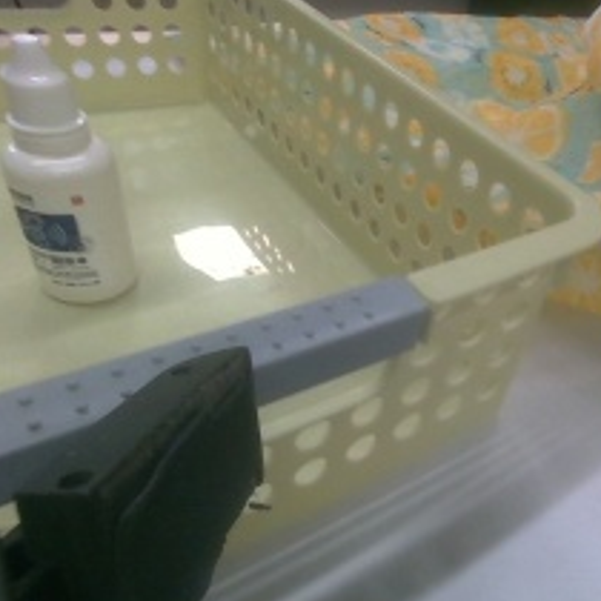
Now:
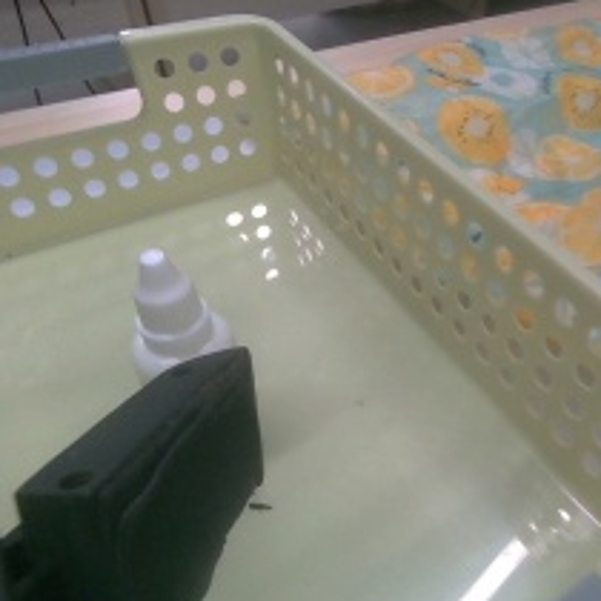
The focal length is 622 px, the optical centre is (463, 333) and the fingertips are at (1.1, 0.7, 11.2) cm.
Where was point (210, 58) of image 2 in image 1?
out of view
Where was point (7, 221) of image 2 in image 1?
out of view
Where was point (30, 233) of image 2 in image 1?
out of view
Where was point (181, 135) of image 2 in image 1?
[108, 37]
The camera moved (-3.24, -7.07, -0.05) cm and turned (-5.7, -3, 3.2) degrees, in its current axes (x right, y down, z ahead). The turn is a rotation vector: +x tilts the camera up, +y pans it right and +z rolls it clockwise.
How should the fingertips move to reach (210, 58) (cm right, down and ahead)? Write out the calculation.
In image 1: out of view, so can't triangulate
Depth: about 28.4 cm
Right of the camera: about -11.7 cm
Down from the camera: about -12.7 cm
From the fingertips = (right, down, depth) - fingertips = (-11.7, -12.7, 28.4) - (1.1, 0.7, 11.2) = (-12.8, -13.4, 17.2) cm
Between the fingers? no
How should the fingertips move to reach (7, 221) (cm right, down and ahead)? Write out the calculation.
In image 1: out of view, so can't triangulate
Depth: about 26.9 cm
Right of the camera: about -20.0 cm
Down from the camera: about -4.9 cm
From the fingertips = (right, down, depth) - fingertips = (-20.0, -4.9, 26.9) - (1.1, 0.7, 11.2) = (-21.1, -5.6, 15.7) cm
Between the fingers? no
